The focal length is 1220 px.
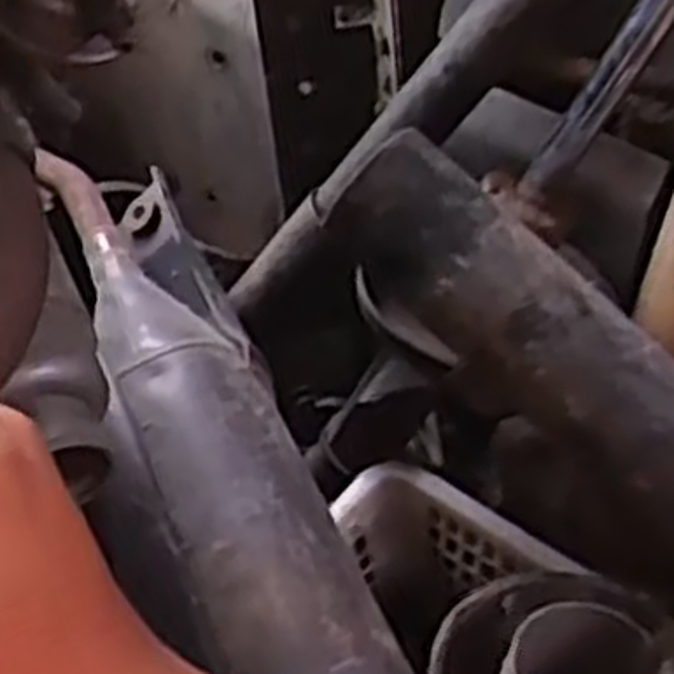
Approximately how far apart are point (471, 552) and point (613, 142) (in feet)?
0.867

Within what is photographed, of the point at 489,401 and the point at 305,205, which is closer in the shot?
the point at 489,401

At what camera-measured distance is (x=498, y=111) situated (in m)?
0.828

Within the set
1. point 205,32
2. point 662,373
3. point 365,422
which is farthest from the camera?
point 205,32

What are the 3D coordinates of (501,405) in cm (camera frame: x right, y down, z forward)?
(8.6, 3.6, 64.9)

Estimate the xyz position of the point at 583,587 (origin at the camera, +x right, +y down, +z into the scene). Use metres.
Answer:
(0.128, 0.131, 0.645)

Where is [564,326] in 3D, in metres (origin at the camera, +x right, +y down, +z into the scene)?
(0.114, -0.005, 0.619)

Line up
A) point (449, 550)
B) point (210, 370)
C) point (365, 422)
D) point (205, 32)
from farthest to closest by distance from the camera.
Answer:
1. point (205, 32)
2. point (365, 422)
3. point (449, 550)
4. point (210, 370)

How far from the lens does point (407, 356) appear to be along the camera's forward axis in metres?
0.722

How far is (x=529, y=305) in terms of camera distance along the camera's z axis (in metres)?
0.622

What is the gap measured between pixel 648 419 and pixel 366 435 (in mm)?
296

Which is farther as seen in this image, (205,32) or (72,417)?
(205,32)

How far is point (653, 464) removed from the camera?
0.606 m

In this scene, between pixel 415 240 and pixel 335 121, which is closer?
pixel 415 240

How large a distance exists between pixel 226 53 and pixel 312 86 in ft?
0.597

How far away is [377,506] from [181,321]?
0.557 feet

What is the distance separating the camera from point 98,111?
1.078 m

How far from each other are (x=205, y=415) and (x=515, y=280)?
0.583 feet

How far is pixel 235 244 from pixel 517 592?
1.581 feet

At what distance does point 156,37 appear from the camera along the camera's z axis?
3.299 feet

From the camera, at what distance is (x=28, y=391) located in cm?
47.0

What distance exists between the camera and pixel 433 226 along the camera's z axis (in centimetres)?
62.6

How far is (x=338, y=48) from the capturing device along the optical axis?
2.611ft
